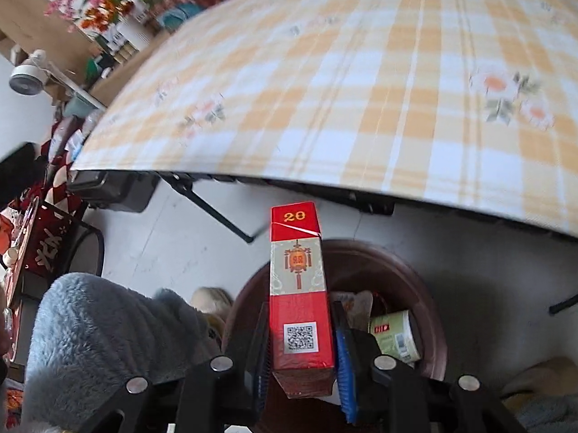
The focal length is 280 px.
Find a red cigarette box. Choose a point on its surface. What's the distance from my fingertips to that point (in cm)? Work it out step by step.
Where the fingertips would meet: pixel (304, 320), depth ≈ 12.9 cm
Red cigarette box: pixel (299, 297), depth ≈ 11.2 cm
Forward = object depth − fingertip depth = 11.2 − 12.9 = -1.7 cm
Right of the fingertips ≈ -0.2 cm
Down from the fingertips ≈ -1.5 cm
Straight-line distance = √(forward² + right² + down²) = √((-1.7)² + (-0.2)² + (-1.5)²) = 2.3 cm
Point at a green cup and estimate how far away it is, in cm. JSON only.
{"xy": [392, 336], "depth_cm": 32.2}
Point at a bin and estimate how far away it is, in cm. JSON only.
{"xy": [430, 315], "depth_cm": 25.2}
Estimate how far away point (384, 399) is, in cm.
6.6
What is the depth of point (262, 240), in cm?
79.3
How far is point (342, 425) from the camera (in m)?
0.326
